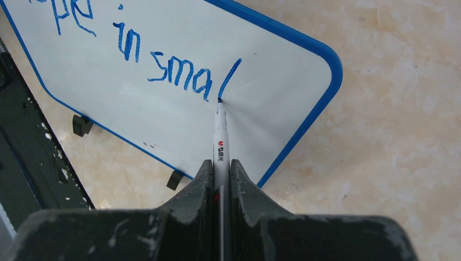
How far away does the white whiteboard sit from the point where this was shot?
7.7 inches.
